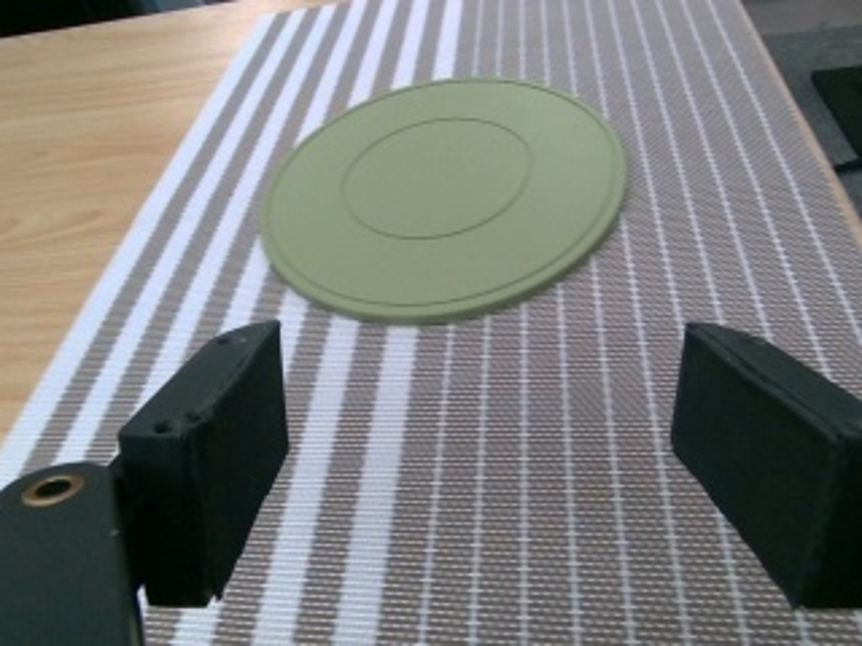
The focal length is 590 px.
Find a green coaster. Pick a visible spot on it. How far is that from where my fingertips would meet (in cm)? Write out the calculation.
Where the fingertips would meet: at (478, 356), depth ≈ 11.2 cm
Green coaster: at (443, 200), depth ≈ 24.7 cm
Forward = object depth − fingertip depth = 24.7 − 11.2 = 13.5 cm
Right of the fingertips ≈ -0.4 cm
Down from the fingertips ≈ -5.8 cm
Total distance = √(forward² + right² + down²) = √(13.5² + (-0.4)² + (-5.8)²) = 14.7 cm
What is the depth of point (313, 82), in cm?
34.2
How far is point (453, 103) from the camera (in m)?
0.292
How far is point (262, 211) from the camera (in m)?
0.263
